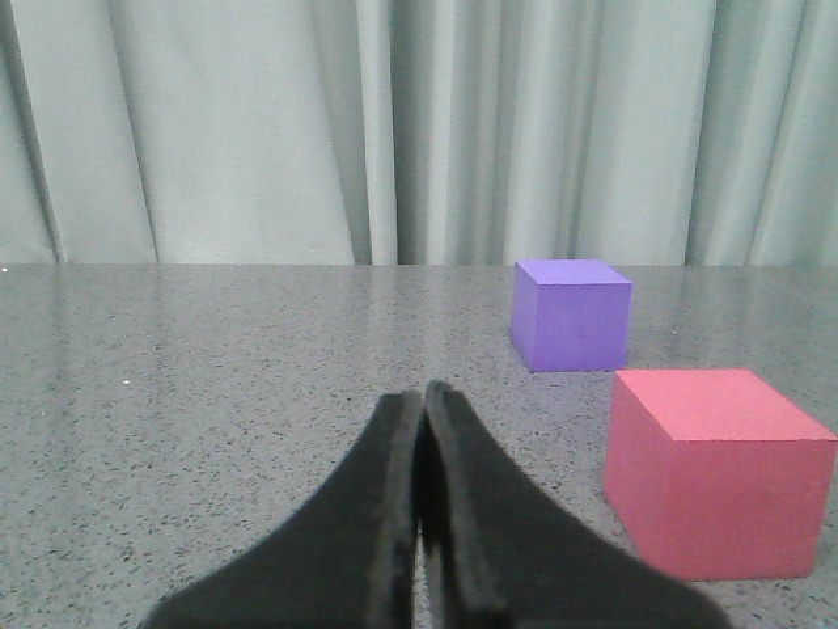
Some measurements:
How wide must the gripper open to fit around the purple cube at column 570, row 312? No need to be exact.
~80 mm
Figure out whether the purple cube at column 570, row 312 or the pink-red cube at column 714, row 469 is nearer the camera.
the pink-red cube
